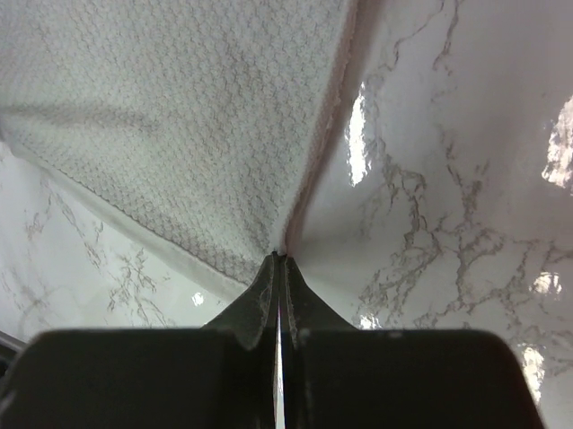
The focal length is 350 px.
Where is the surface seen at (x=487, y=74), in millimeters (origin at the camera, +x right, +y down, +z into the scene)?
(55, -38, 95)

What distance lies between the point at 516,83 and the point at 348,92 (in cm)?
4.7

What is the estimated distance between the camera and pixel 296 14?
0.370ft

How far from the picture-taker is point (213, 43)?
130 millimetres

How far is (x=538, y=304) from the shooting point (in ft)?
0.362

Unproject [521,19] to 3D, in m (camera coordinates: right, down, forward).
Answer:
(0.059, -0.049, 0.087)

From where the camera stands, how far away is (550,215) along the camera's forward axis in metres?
0.100

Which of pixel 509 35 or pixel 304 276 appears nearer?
pixel 509 35

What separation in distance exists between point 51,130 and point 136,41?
0.282 feet

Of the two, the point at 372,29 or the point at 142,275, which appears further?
the point at 142,275

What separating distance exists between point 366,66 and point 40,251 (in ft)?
0.930

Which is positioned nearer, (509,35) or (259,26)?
(509,35)

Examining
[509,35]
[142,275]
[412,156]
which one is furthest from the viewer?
[142,275]

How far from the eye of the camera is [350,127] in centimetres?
11.8

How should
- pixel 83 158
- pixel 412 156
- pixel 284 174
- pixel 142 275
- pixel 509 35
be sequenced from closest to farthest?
1. pixel 509 35
2. pixel 412 156
3. pixel 284 174
4. pixel 83 158
5. pixel 142 275

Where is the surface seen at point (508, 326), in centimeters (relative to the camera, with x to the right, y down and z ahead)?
(7.5, 3.8, 11.8)

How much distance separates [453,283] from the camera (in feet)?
0.398

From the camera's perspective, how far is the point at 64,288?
27.7 centimetres

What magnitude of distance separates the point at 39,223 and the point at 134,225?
11.7cm

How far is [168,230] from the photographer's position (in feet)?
0.595

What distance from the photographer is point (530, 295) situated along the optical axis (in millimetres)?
111

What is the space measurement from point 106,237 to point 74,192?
0.107 feet

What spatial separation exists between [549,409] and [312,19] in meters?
0.155
